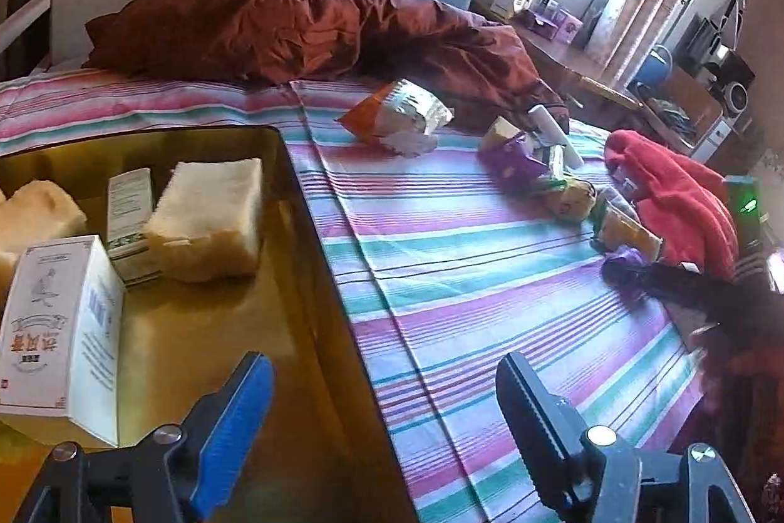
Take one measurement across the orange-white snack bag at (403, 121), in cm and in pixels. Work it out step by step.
True size: about 7.6 cm
Edges: (364, 98), (437, 142)
Apparent size = sqrt((437 - 364)^2 + (142 - 98)^2) = 85 px
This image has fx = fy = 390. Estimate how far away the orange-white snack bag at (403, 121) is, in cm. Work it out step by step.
Depth = focal length * true size / apparent size = 390 * 7.6 / 85 = 34.9 cm
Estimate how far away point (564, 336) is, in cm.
28.6
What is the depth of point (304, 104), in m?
0.38
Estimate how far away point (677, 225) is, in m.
0.44
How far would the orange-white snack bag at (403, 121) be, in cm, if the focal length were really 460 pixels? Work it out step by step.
Depth = focal length * true size / apparent size = 460 * 7.6 / 85 = 41.1 cm
